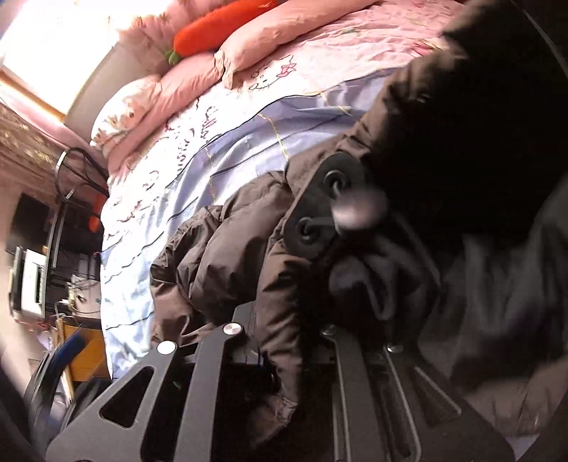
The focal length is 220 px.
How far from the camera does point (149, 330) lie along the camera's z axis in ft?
1.25

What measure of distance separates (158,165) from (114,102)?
454 mm

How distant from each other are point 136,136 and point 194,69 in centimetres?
35.2

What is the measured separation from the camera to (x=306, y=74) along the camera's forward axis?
430 millimetres

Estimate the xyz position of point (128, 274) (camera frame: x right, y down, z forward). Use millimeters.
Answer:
(-416, 119, 479)

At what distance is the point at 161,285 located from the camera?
0.653 ft

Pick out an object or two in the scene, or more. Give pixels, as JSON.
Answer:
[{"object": "carrot-shaped cushion", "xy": [220, 28]}, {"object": "jacket", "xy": [277, 284]}]

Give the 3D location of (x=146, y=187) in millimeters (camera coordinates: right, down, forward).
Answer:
(-414, -133, 566)

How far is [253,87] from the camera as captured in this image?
50.6 cm

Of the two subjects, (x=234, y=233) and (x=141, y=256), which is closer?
(x=234, y=233)

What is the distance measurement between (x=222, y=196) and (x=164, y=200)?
19.3 centimetres

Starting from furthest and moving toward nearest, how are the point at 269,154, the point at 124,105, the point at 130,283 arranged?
the point at 124,105, the point at 130,283, the point at 269,154

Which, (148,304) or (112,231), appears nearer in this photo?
(148,304)

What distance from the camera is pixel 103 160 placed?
0.98 meters

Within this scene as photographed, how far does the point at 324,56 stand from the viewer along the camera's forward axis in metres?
0.43

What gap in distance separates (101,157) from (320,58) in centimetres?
133.3

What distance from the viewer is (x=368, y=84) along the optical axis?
34.1 cm

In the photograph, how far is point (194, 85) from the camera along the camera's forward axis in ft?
2.00
